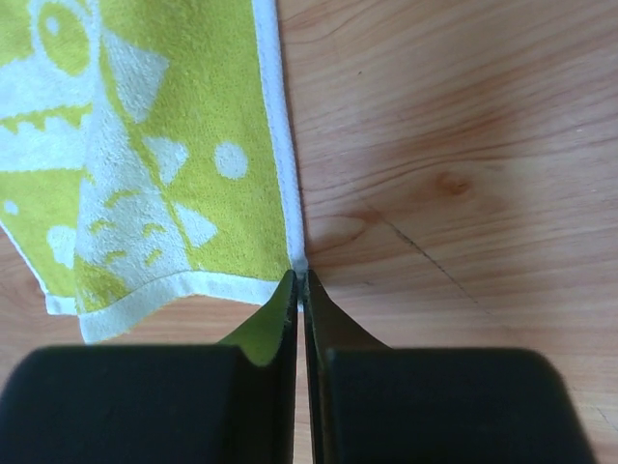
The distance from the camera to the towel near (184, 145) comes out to 13.9 cm.
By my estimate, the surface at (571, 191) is 9.9 cm from the camera.
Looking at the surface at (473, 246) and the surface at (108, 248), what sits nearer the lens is the surface at (473, 246).
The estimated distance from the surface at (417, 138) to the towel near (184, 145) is 8.3 cm.
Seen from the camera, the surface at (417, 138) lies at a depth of 10.8 cm.
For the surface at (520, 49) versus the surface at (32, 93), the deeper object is the surface at (32, 93).
